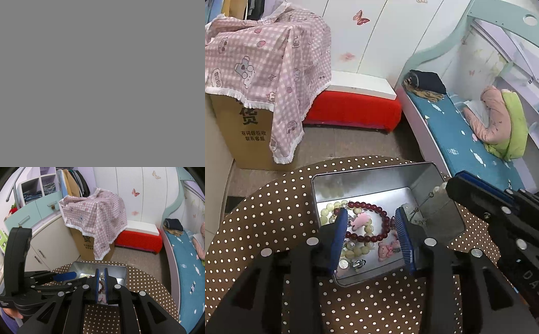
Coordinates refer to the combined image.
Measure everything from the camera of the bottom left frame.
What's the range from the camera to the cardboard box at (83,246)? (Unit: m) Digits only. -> 1.025
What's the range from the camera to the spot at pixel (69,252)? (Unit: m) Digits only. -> 0.997
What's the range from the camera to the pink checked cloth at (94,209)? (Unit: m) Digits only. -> 0.573
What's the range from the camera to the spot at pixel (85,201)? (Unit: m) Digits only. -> 0.684
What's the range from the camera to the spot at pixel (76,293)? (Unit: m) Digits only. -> 0.067
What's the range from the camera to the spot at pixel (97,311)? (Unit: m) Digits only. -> 0.165
